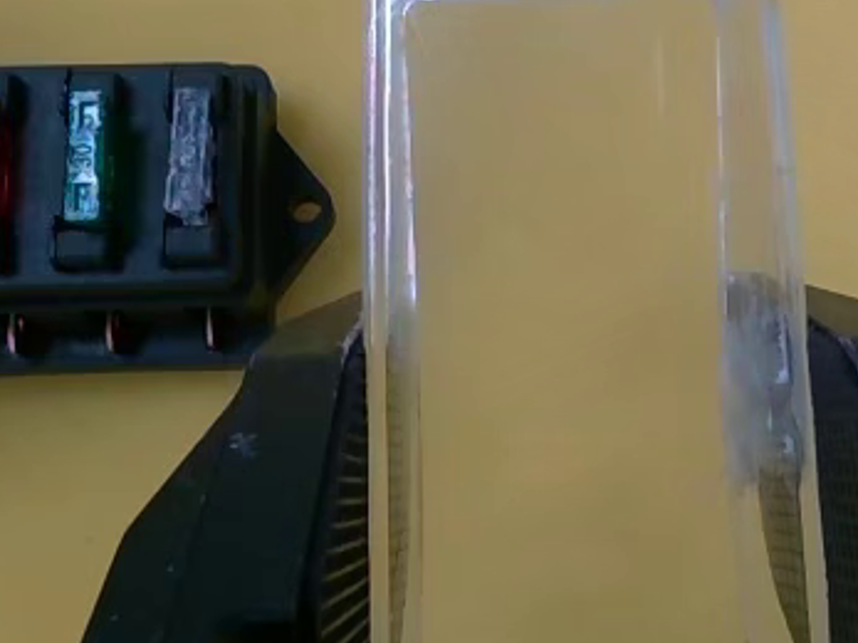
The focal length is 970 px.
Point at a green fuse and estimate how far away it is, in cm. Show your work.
Pixel: (87, 186)
Endpoints: (86, 223), (92, 90)
Apparent span = √((92 - 86)² + (223 - 90)²) = 133 px
Actual span ≈ 2.0 cm
Distance = focal length × actual span / apparent span = 970 × 2.0 / 133 = 14.6 cm
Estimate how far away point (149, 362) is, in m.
0.151
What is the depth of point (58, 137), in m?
0.145
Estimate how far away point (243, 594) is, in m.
0.059
